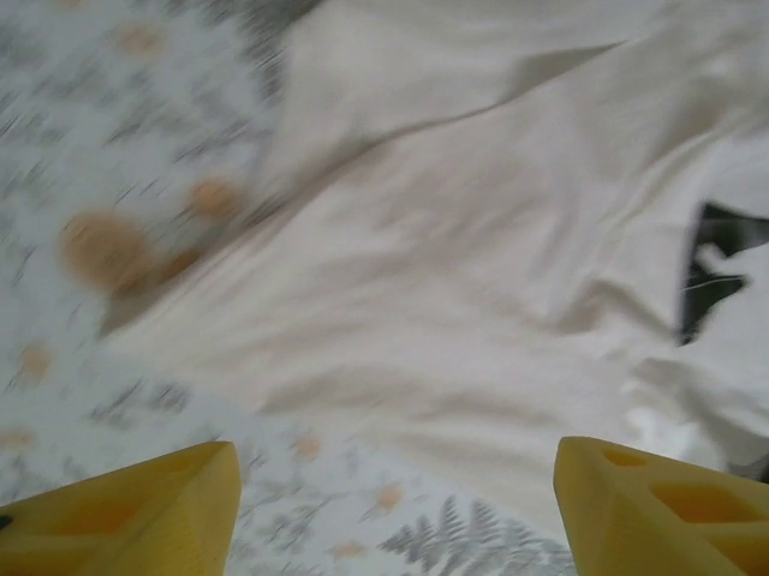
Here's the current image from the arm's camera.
the off-white cloth at [495, 165] horizontal side vs hand: right
the off-white cloth at [495, 165] along-axis offset from the fingertips: 14.9 cm
Image vertical correction to aim the gripper at the off-white cloth at [495, 165]: up
